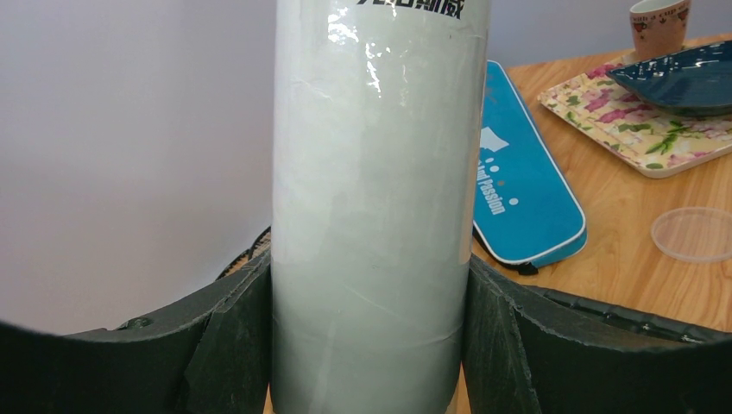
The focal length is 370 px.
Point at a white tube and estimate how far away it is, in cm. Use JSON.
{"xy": [380, 73], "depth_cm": 8.7}
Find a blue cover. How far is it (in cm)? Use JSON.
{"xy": [529, 222], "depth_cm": 41.3}
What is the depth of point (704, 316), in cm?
28.4
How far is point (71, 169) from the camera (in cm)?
52.7
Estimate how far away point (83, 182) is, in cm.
53.7
